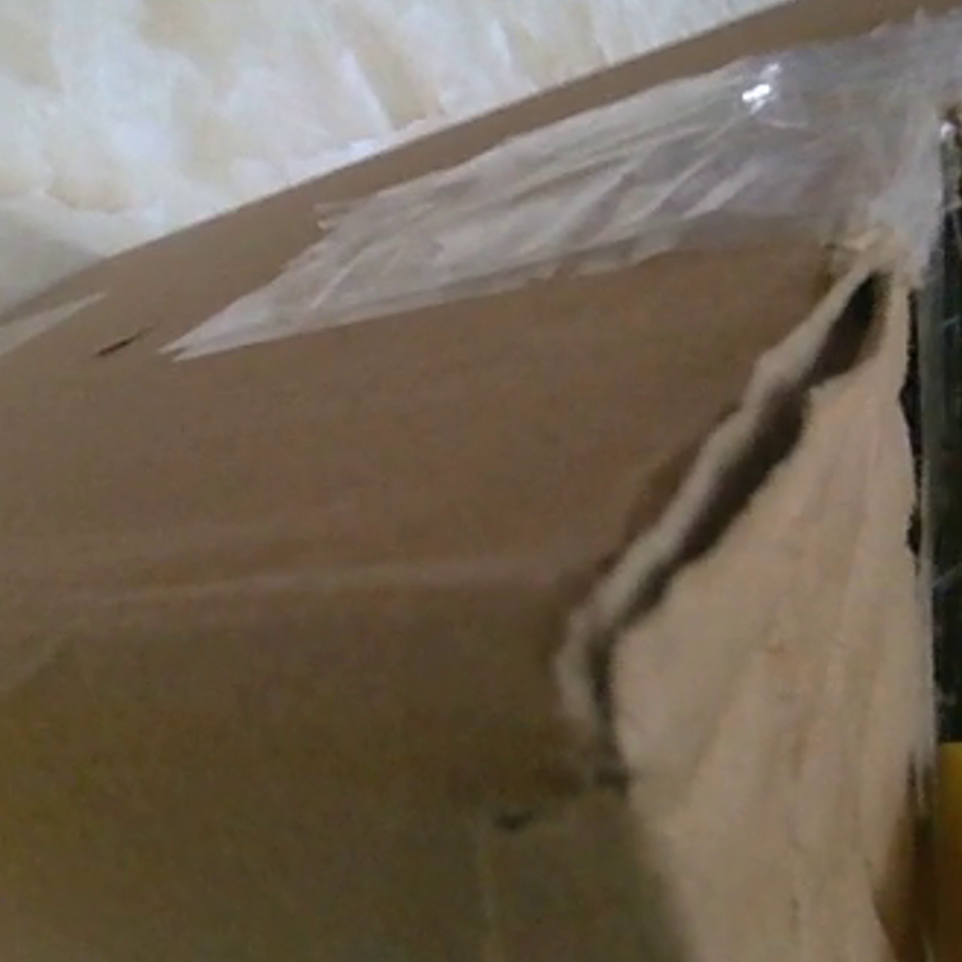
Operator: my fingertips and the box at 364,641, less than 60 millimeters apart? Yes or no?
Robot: yes
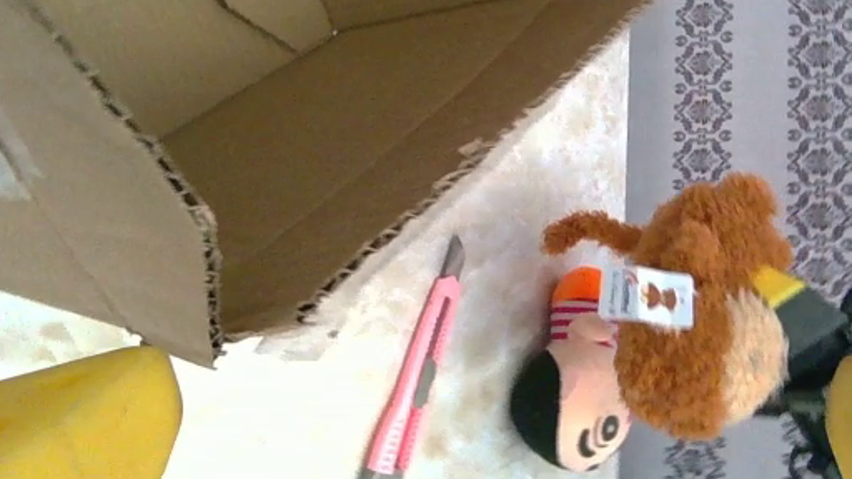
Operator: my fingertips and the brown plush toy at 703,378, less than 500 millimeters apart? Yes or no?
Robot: yes
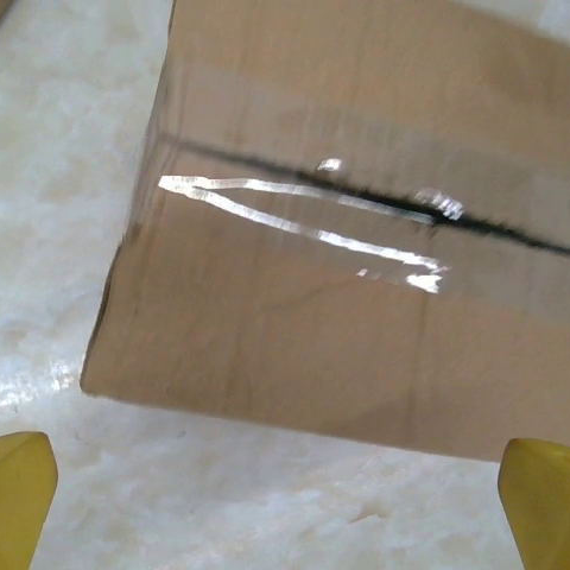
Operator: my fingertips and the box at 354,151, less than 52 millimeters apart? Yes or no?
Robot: no
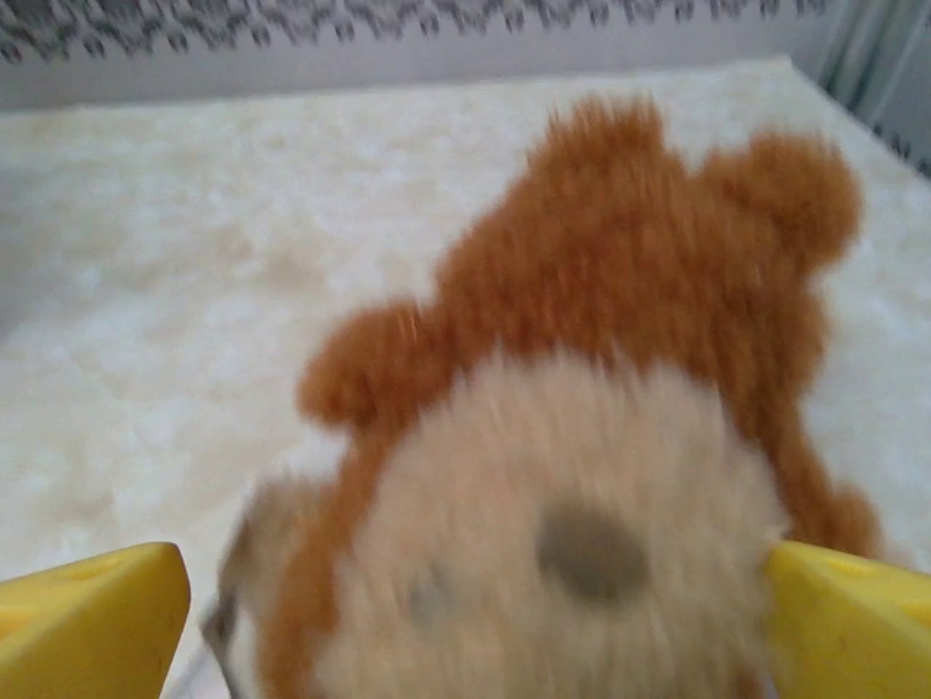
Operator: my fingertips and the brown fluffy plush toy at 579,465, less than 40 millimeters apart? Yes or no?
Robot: yes
